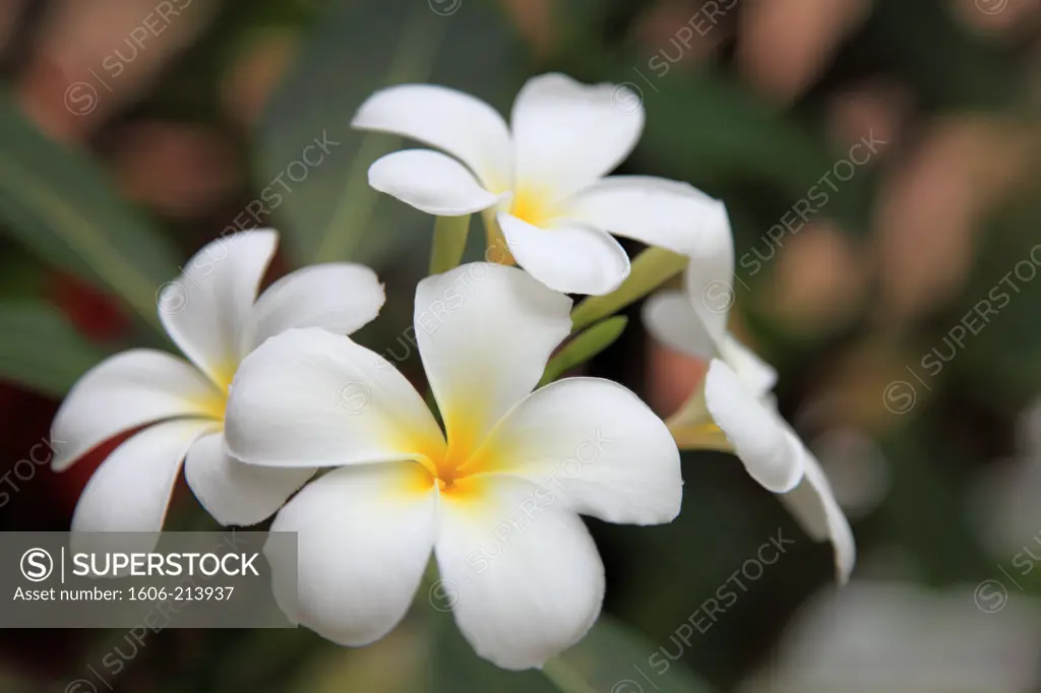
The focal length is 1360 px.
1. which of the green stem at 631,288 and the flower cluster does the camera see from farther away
the green stem
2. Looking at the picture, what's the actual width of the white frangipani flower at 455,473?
around 7.0 centimeters
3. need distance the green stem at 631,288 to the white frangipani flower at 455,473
around 5.5 centimeters
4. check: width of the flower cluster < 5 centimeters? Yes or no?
no
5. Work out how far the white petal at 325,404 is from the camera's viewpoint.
around 20.7 centimeters
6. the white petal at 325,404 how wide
around 2.0 centimeters
